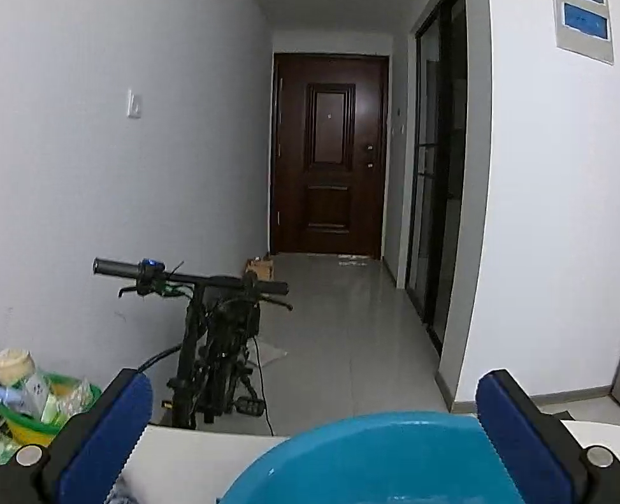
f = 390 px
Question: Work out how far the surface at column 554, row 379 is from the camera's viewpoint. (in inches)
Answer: About 62.2 inches.

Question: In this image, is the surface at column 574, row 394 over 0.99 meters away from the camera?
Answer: yes

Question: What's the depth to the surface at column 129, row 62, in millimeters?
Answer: I'd estimate 1065 millimeters.

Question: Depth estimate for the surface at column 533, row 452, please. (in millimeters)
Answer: Estimated at 72 millimeters.

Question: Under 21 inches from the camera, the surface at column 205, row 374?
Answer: no

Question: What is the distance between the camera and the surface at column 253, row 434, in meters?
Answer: The depth is 1.423 meters.

